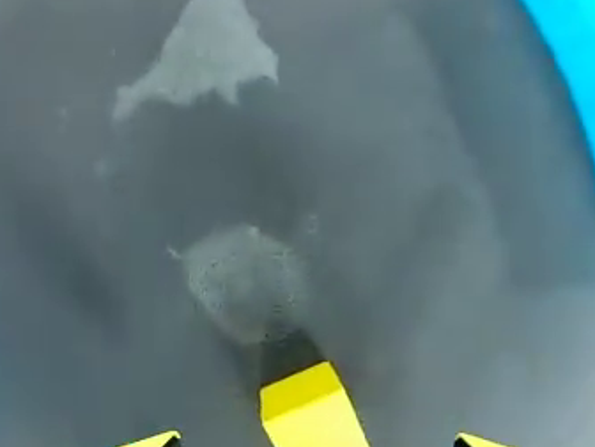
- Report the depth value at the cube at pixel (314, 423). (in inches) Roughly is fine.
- Roughly 4 inches from the viewpoint.
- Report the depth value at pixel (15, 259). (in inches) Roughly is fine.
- Roughly 5 inches from the viewpoint.
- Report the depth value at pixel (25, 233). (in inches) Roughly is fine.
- Roughly 5 inches from the viewpoint.
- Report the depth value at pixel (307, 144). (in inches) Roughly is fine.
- Roughly 6 inches from the viewpoint.
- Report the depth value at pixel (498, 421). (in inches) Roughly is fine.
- Roughly 6 inches from the viewpoint.
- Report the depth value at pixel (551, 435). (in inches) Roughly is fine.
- Roughly 6 inches from the viewpoint.
